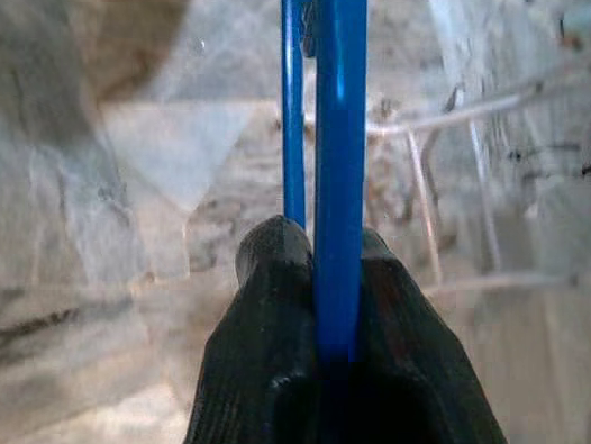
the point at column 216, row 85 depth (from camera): 850 millimetres.
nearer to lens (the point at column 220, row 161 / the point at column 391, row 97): The point at column 220, row 161.
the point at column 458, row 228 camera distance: 1213 millimetres.
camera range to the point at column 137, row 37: 786 millimetres.
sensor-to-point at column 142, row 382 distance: 742 millimetres.
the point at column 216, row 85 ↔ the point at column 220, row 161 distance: 143 millimetres.
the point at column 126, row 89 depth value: 761 millimetres.
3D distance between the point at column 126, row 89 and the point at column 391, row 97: 631 millimetres.
